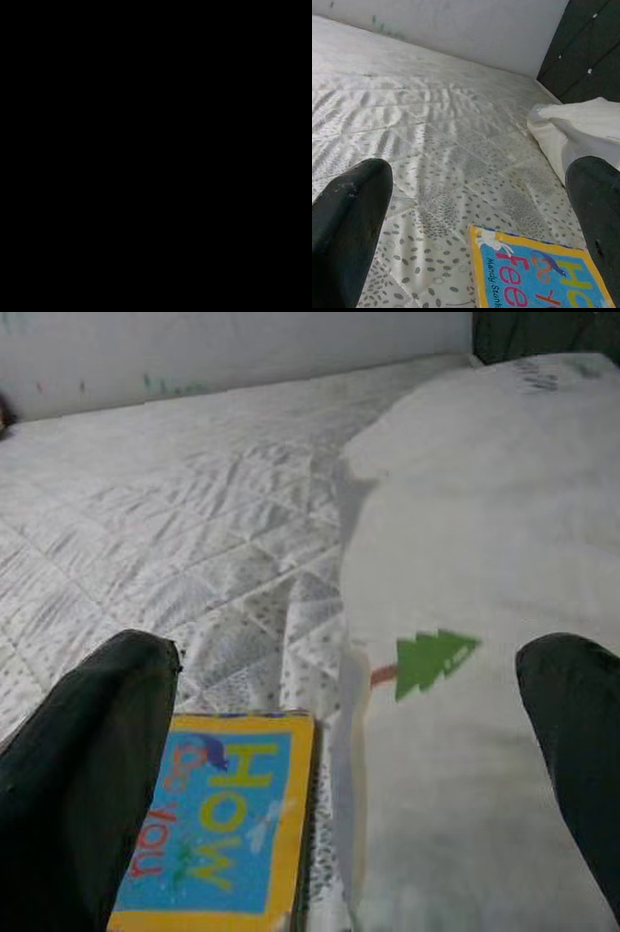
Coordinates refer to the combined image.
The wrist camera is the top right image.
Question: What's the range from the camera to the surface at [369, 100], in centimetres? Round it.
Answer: ~64 cm

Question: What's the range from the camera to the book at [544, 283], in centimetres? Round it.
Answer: ~33 cm

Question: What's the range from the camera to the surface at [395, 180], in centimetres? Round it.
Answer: ~42 cm

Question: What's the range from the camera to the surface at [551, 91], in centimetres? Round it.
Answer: ~128 cm

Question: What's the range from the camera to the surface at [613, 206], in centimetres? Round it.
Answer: ~7 cm

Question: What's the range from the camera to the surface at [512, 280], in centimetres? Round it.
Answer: ~32 cm

